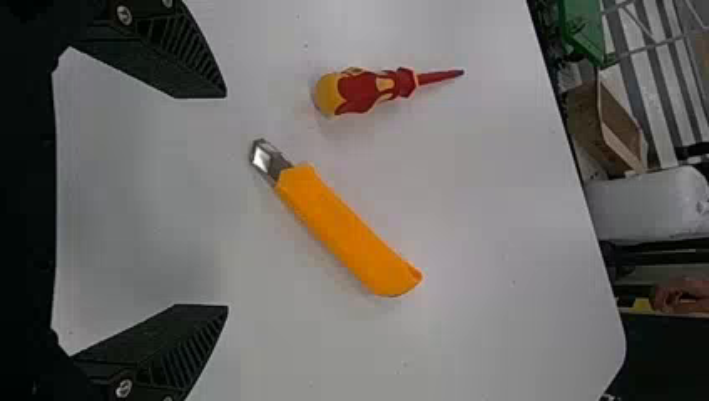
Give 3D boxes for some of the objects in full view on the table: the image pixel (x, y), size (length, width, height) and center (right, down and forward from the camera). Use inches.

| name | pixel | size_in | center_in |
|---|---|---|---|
| red yellow screwdriver | [351, 91] | [4.9, 1.1, 1.4] | [0.8, -3.4, 11.3] |
| orange utility knife | [382, 271] | [5.6, 1.2, 1.0] | [-0.6, 0.7, 9.6] |

